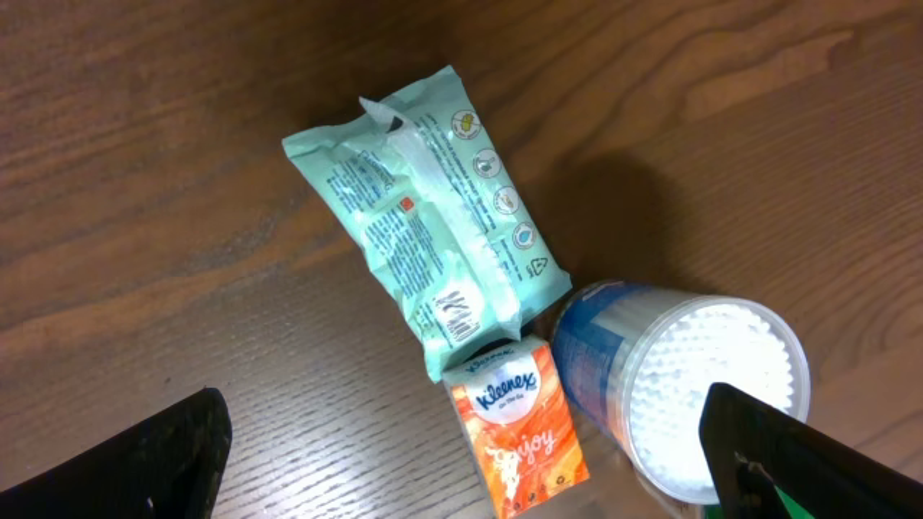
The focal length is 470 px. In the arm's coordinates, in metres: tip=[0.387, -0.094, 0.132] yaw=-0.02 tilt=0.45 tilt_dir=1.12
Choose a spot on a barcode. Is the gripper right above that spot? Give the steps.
Barcode: at (456, 316)
Spot straight below the gripper: (404, 327)
Error right in the image ≈ 0.024 m
Error up in the image ≈ 0.004 m
Image right, in the arm's axes = (cos(yaw), sin(yaw)) = (cos(-0.02), sin(-0.02)) = (1.000, -0.020)
Image up, in the arm's axes = (-sin(yaw), cos(yaw)) = (0.020, 1.000)
Move = error right × image right + error up × image up = 0.024 × (1.000, -0.020) + 0.004 × (0.020, 1.000) = (0.024, 0.004) m
Target = tip + move = (0.387, -0.094) + (0.024, 0.004) = (0.411, -0.090) m
Distance to move = √(0.024² + 0.004²) = 0.024 m
Lined up (within 0.02 m)? 0.024 ≥ 0.02, so no
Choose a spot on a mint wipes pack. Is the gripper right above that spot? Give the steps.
Mint wipes pack: at (401, 167)
Spot straight below the gripper: (404, 327)
Error right in the image ≈ -0.002 m
Error up in the image ≈ 0.071 m
Image right, in the arm's axes = (cos(yaw), sin(yaw)) = (cos(-0.02), sin(-0.02)) = (1.000, -0.020)
Image up, in the arm's axes = (-sin(yaw), cos(yaw)) = (0.020, 1.000)
Move = error right × image right + error up × image up = -0.002 × (1.000, -0.020) + 0.071 × (0.020, 1.000) = (-0.001, 0.071) m
Target = tip + move = (0.387, -0.094) + (-0.001, 0.071) = (0.386, -0.023) m
Distance to move = √((-0.001)² + 0.071²) = 0.071 m
Lined up (within 0.02 m)? 0.071 ≥ 0.02, so no
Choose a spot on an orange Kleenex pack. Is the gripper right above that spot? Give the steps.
Orange Kleenex pack: at (505, 384)
Spot straight below the gripper: (404, 327)
Error right in the image ≈ 0.046 m
Error up in the image ≈ -0.025 m
Image right, in the arm's axes = (cos(yaw), sin(yaw)) = (cos(-0.02), sin(-0.02)) = (1.000, -0.020)
Image up, in the arm's axes = (-sin(yaw), cos(yaw)) = (0.020, 1.000)
Move = error right × image right + error up × image up = 0.046 × (1.000, -0.020) + (-0.025) × (0.020, 1.000) = (0.045, -0.026) m
Target = tip + move = (0.387, -0.094) + (0.045, -0.026) = (0.432, -0.120) m
Distance to move = √(0.045² + (-0.026)²) = 0.052 m
Lined up (within 0.02 m)? 0.052 ≥ 0.02, so no
